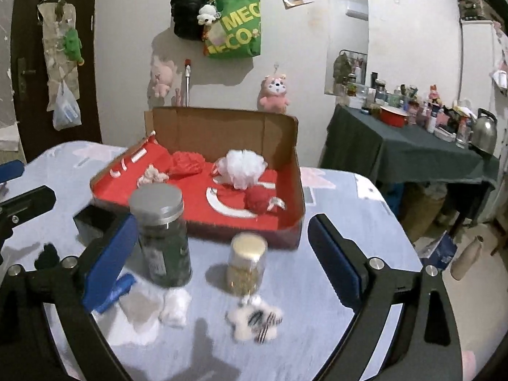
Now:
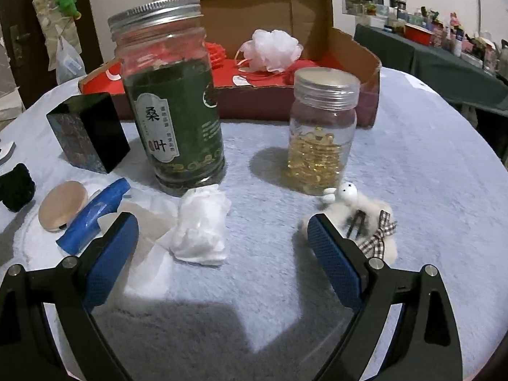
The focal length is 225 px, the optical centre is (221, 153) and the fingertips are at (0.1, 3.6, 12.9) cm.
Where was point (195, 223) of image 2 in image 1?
[173, 308]
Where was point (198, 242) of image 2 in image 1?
[174, 317]
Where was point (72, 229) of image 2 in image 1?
[102, 300]
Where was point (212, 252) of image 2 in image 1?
[180, 322]
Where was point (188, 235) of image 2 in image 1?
[169, 314]
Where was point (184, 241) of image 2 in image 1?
[166, 316]
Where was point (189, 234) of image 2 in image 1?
[169, 313]
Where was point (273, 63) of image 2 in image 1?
[239, 181]
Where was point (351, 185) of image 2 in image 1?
[257, 298]
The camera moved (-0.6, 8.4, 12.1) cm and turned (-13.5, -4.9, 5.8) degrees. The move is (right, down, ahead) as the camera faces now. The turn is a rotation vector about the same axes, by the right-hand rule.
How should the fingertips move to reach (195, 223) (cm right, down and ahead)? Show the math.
In image 1: (173, 308)
Lens distortion: too large to triangulate
Depth ≈ 12.0 cm
Right of the camera = (x - centre x) * depth / focal length = (195 - 221) * 12.0 / 225 = -1.4 cm
Down from the camera = (y - centre y) * depth / focal length = (223 - 153) * 12.0 / 225 = 3.7 cm
From the fingertips = (right, down, depth) - fingertips = (-1.4, 3.7, 12.0) - (0.1, 3.6, 12.9) = (-1.5, 0.1, -0.9) cm
Between the fingers? yes
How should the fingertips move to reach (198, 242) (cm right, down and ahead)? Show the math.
In image 1: (174, 317)
Lens distortion: too large to triangulate
Depth ≈ 11.2 cm
Right of the camera ≈ -1.2 cm
Down from the camera ≈ 4.7 cm
From the fingertips = (right, down, depth) - fingertips = (-1.2, 4.7, 11.2) - (0.1, 3.6, 12.9) = (-1.3, 1.1, -1.7) cm
Between the fingers? yes
